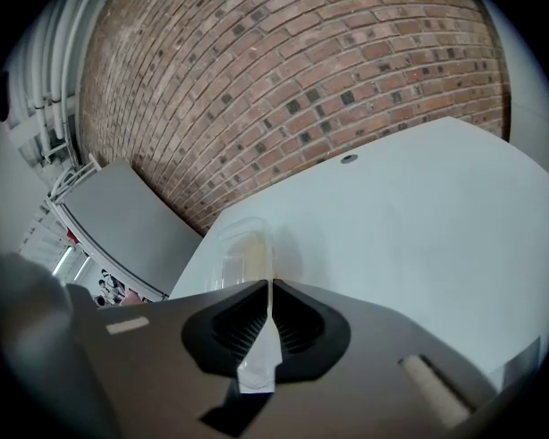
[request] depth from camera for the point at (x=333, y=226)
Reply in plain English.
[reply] Somewhere near 26.7 cm.
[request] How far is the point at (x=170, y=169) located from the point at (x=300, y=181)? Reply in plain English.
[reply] Around 77.2 cm.
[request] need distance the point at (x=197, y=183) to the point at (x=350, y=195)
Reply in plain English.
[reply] Close to 77.4 cm.
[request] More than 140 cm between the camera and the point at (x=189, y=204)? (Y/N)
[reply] N.
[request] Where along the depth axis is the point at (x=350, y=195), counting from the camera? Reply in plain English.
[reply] Around 29.5 cm.
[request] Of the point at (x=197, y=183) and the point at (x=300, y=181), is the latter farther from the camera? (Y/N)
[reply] N.
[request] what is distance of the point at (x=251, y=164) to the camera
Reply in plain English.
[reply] Its depth is about 57.2 cm.
